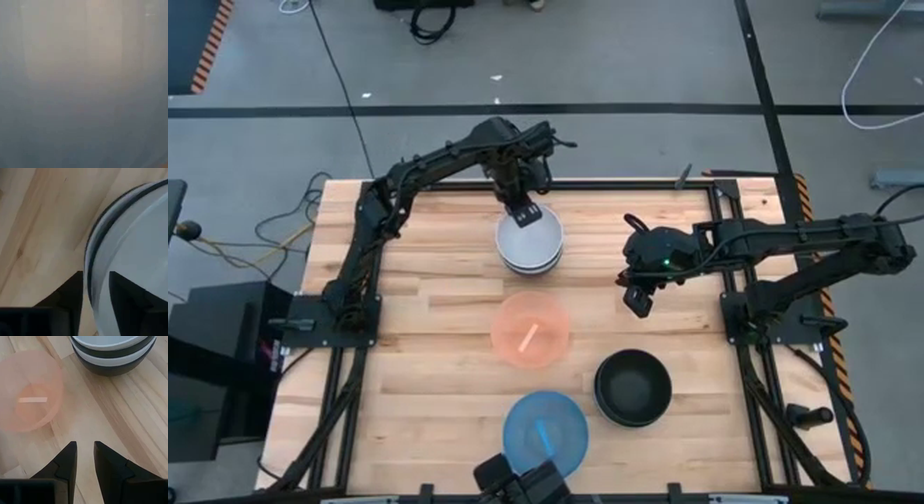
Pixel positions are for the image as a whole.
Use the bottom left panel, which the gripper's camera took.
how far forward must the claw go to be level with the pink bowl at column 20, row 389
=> ~10.9 inches
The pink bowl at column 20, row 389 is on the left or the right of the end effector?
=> left
